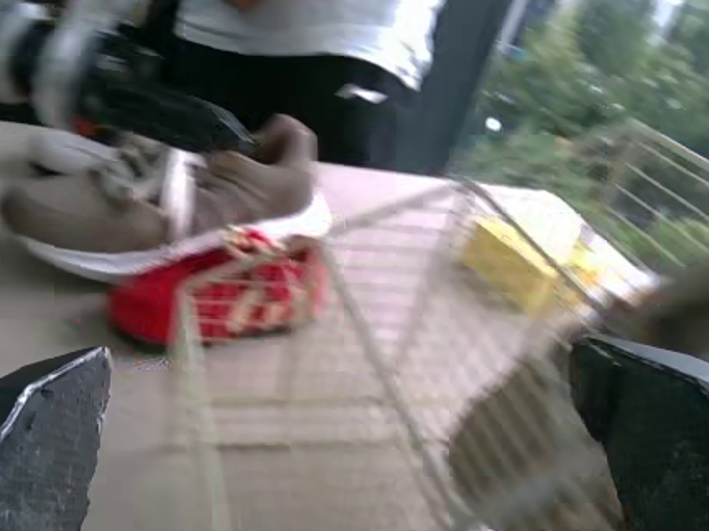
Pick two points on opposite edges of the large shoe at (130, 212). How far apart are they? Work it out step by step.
Physical size: about 22.2 cm
Endpoints: (17, 238), (313, 173)
Apparent size = sqrt((313 - 17)^2 + (238 - 173)^2) = 303 px
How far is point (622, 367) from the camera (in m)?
0.089
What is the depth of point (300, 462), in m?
0.364
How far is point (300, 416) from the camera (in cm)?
39.5
